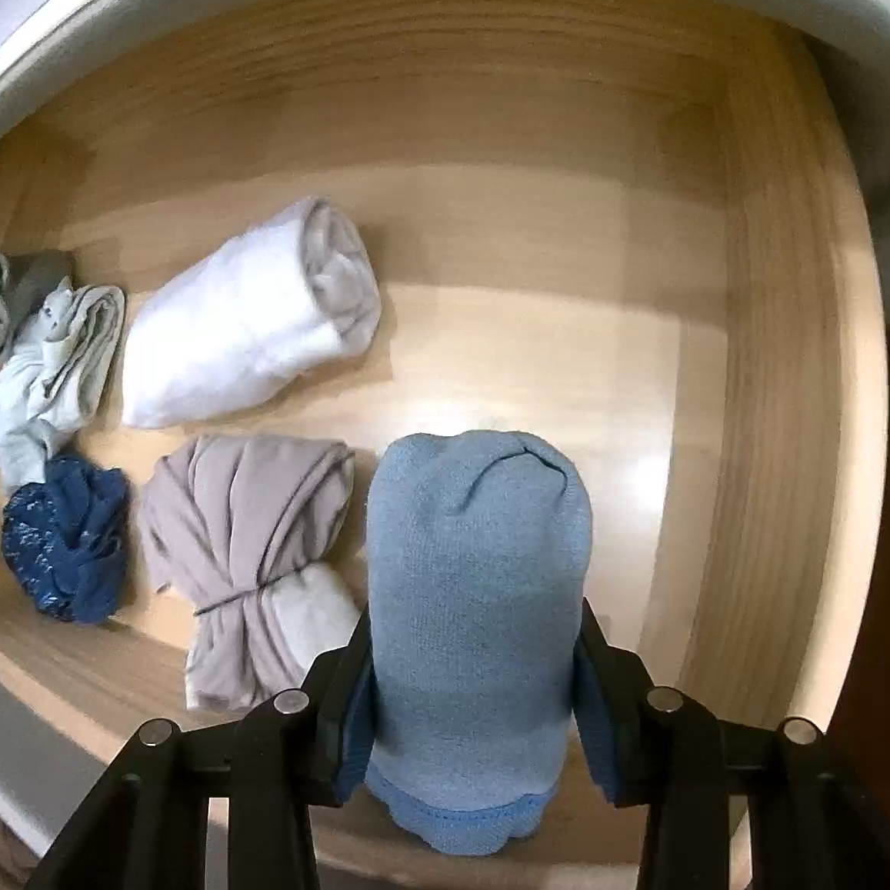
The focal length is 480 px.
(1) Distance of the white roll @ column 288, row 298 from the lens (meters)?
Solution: 0.143 meters
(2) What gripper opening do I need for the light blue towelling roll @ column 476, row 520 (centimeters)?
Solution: 3.9 centimeters
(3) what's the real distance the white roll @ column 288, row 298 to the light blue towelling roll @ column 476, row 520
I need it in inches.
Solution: 4.4 inches
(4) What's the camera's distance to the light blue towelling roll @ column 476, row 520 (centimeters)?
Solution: 8.1 centimeters
